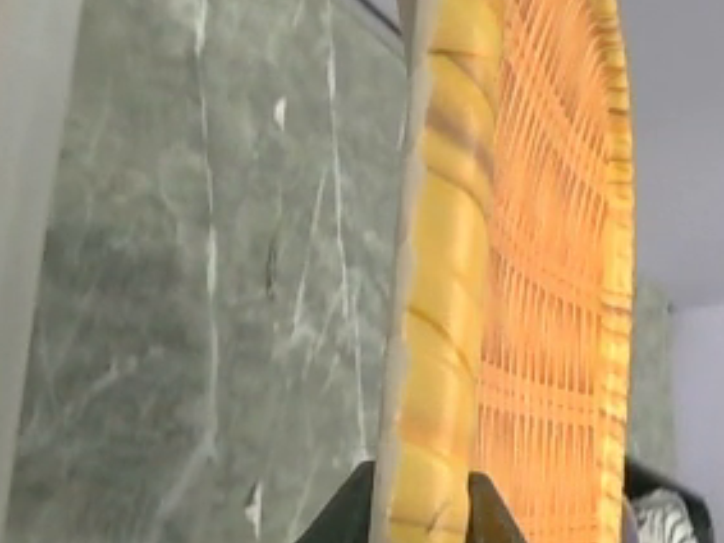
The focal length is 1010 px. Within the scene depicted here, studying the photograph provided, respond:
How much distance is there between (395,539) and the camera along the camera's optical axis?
101mm

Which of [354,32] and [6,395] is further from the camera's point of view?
[354,32]

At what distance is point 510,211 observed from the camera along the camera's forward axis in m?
0.186

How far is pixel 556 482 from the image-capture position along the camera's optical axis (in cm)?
22.8

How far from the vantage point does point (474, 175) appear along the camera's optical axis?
0.115 meters

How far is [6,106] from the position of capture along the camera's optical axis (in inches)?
8.84

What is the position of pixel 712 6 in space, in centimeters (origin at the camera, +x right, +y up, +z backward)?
(20.5, 15.4, -58.1)

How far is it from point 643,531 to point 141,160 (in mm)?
522

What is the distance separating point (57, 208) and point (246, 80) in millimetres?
140

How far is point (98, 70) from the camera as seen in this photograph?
0.422 meters

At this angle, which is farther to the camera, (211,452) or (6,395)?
(211,452)

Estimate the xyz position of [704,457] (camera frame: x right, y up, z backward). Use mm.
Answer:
(344, -185, -964)

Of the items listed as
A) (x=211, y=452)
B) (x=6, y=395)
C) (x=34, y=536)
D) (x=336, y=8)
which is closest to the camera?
(x=6, y=395)

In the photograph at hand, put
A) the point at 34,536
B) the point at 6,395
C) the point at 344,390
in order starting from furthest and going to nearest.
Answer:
the point at 344,390
the point at 34,536
the point at 6,395

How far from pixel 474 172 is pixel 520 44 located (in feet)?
0.236

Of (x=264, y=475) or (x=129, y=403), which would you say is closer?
(x=129, y=403)

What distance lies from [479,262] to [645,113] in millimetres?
627

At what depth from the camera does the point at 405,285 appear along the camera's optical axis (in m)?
0.111

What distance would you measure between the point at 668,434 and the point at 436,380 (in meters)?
0.901

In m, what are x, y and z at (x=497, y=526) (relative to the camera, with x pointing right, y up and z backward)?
(0.015, -0.029, -0.111)

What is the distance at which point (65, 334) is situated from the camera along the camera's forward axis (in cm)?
38.1

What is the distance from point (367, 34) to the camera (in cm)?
60.0

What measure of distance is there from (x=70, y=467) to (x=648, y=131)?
0.503 meters
